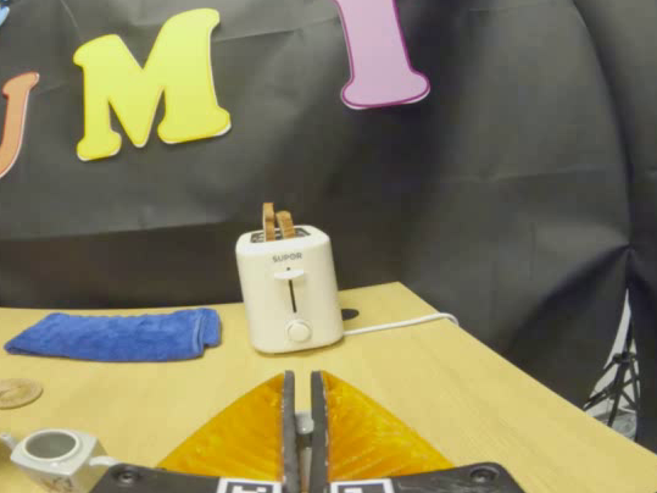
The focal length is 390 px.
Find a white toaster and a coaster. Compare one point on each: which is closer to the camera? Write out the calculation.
White toaster: at (287, 287), depth ≈ 47.2 cm
Coaster: at (11, 392), depth ≈ 32.2 cm
Compare the depths: 32.2 < 47.2
Answer: coaster
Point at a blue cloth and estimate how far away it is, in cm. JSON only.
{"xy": [116, 336], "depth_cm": 52.2}
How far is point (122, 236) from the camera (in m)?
0.703
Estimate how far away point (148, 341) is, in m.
0.510
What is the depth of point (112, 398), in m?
0.355
